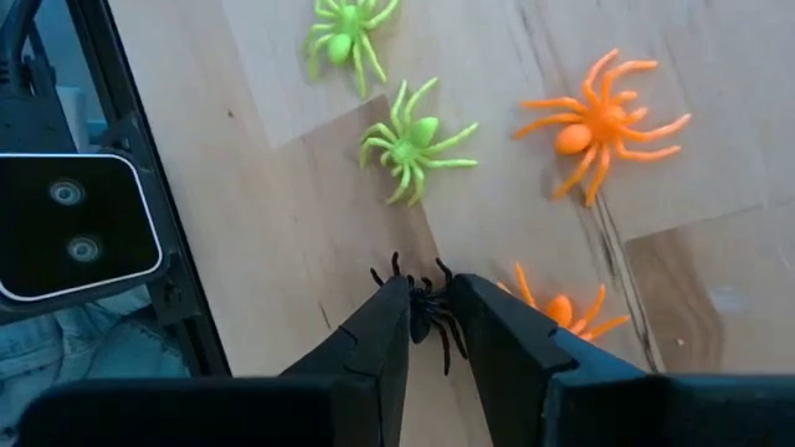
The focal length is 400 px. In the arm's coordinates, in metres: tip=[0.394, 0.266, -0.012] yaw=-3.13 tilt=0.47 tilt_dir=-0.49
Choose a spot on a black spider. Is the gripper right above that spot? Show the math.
Black spider: at (426, 312)
Where the gripper would land: (442, 291)
Offset right in the picture ≈ -0.004 m
Offset up in the picture ≈ -0.006 m
Picture right, in the arm's axes = (cos(yaw), sin(yaw)) = (cos(-3.13), sin(-3.13)) = (-1.000, -0.012)
Picture up, in the arm's axes = (-sin(yaw), cos(yaw)) = (0.012, -1.000)
Move = offset right * picture right + offset up * picture up = -0.004 * (-1.000, -0.012) + (-0.006) * (0.012, -1.000) = (0.004, 0.006) m
Target = tip + move = (0.394, 0.266) + (0.004, 0.006) = (0.398, 0.272) m
Length of the move = sqrt(0.004^2 + 0.006^2) = 0.007 m
Lined up (within 0.02 m)? 0.007 < 0.02, so yes
